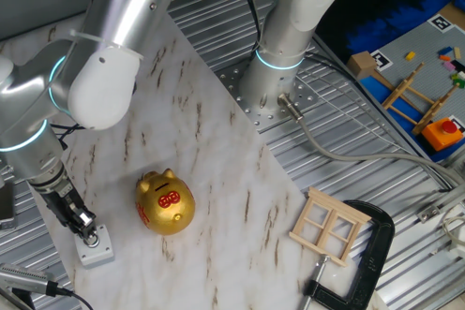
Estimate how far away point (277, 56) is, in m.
1.045
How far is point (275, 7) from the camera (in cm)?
96.9
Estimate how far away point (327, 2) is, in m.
0.911
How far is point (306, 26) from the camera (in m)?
0.957
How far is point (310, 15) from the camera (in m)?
0.923
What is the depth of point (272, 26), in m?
0.993
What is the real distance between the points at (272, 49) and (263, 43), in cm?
2.8
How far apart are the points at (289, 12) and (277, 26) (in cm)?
5.5
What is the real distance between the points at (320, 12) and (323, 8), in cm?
1.0
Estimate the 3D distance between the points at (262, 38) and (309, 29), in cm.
11.4
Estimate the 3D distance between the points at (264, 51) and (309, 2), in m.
0.194
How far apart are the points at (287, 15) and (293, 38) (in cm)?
6.7
